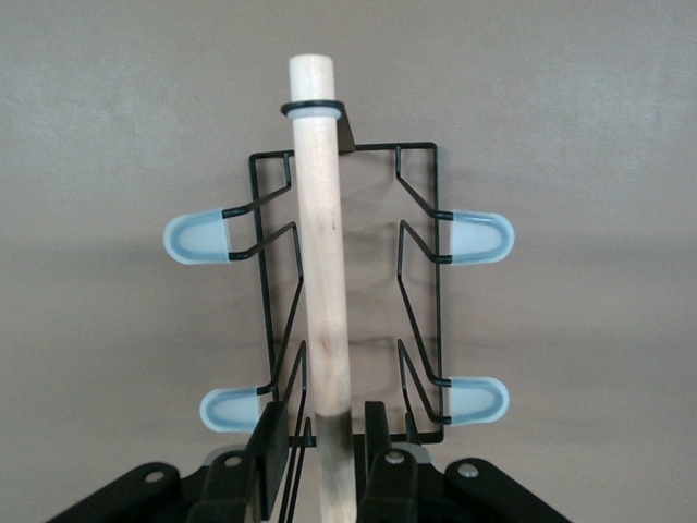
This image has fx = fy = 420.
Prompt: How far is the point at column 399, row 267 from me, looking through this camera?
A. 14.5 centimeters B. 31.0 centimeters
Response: B

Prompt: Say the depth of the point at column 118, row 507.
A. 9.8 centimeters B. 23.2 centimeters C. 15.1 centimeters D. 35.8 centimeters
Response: A

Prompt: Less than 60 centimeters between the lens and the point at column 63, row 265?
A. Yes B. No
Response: A

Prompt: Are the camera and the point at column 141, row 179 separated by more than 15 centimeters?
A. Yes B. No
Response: A

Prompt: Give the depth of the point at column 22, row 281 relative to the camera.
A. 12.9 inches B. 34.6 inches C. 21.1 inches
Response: A

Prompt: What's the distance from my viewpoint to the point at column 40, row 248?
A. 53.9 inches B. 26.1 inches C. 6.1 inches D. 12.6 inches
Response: D

